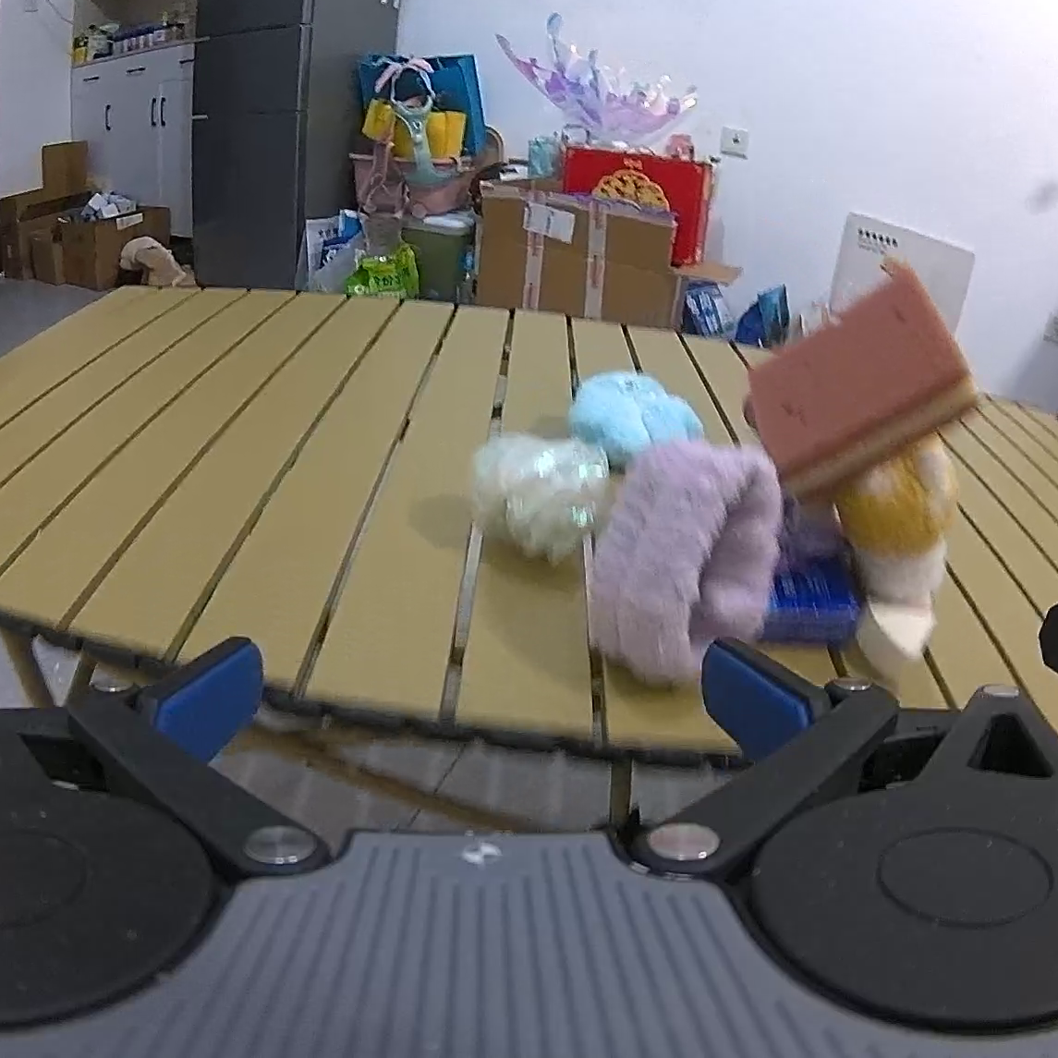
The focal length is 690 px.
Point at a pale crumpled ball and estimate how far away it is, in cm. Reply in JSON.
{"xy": [535, 493], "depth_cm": 32.7}
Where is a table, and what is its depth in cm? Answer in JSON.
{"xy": [137, 431], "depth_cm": 43.9}
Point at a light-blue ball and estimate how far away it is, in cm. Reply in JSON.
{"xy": [627, 416], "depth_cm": 44.2}
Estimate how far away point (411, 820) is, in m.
0.724
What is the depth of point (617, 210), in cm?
158.1
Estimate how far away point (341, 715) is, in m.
0.257
